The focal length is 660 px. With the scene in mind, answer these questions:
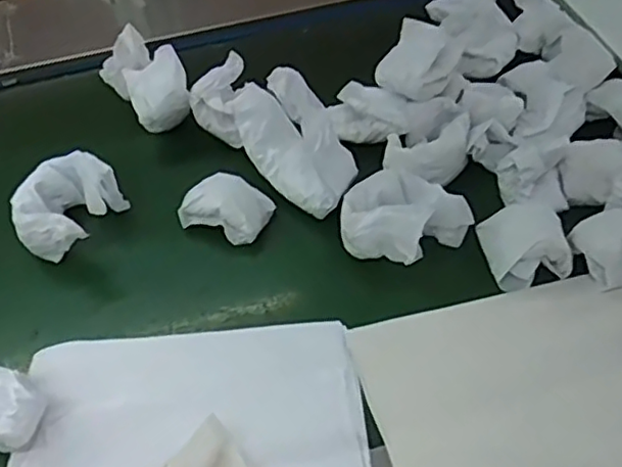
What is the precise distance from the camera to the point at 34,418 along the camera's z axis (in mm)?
644

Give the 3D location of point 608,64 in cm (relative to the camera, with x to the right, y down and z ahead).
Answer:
(42.7, -24.2, 95.0)

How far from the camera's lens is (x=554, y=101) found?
0.853 meters

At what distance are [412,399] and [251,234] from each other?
28.6 centimetres

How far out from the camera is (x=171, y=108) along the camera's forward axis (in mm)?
911

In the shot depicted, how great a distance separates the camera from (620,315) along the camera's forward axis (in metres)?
0.736

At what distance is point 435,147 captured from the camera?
2.843 ft

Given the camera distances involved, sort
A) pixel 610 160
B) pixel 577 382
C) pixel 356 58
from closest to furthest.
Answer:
pixel 577 382 < pixel 610 160 < pixel 356 58

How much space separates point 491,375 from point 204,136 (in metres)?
0.526

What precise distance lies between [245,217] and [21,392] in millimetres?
317

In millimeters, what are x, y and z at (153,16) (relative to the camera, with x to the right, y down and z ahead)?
(-541, -745, 2250)

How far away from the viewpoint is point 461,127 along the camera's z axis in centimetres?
87.5

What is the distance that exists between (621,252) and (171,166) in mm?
611

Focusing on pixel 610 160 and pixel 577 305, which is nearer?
pixel 577 305

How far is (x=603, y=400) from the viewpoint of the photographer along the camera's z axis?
647 mm

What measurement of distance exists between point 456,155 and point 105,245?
471 millimetres

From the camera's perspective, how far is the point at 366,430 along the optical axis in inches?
26.06

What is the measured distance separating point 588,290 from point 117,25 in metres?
2.016

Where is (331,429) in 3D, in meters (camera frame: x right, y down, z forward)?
(0.020, 0.196, 0.664)

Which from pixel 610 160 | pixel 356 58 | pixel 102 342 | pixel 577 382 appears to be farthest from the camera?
pixel 356 58

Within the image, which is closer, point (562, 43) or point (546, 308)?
point (546, 308)

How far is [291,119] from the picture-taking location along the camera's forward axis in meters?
0.915

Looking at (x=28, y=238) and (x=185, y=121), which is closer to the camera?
(x=28, y=238)
